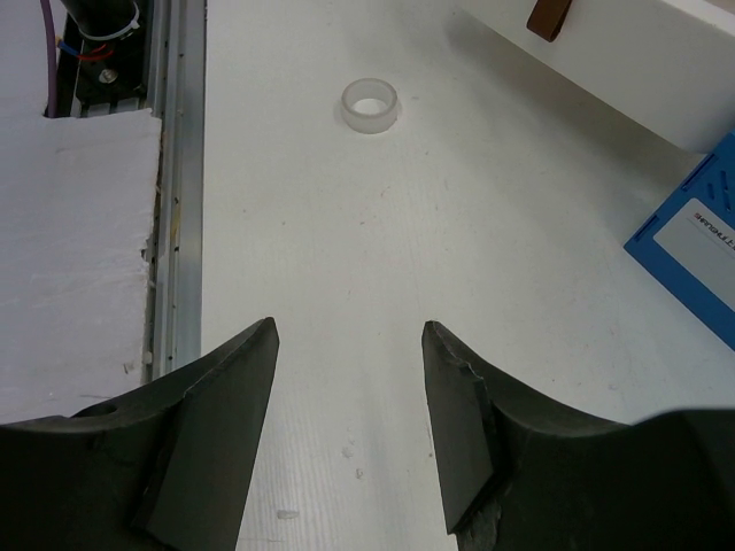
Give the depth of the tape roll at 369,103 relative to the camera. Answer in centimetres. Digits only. 42.2
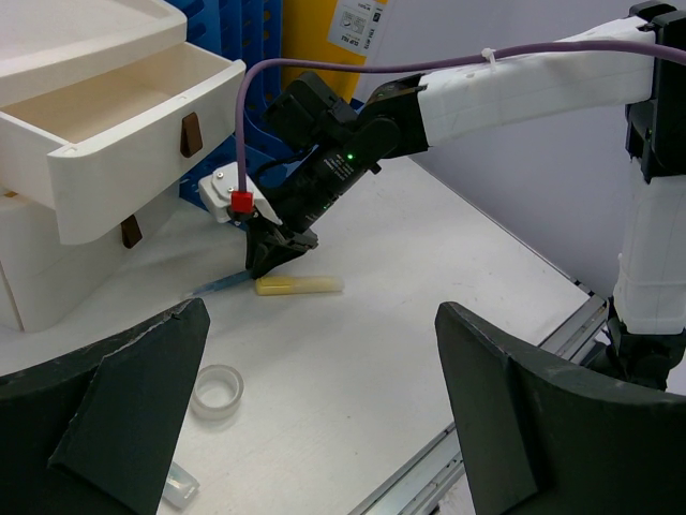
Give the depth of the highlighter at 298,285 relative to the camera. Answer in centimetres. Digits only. 54.1
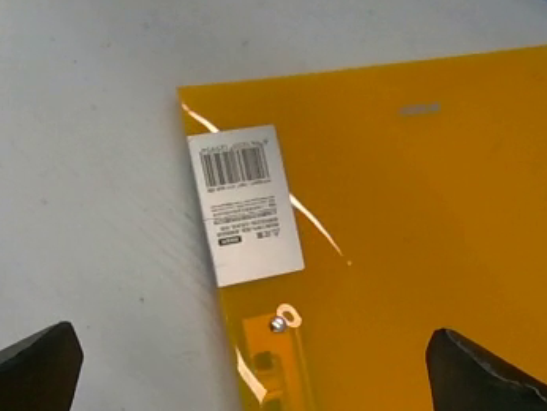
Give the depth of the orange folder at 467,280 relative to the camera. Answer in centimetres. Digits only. 31.7
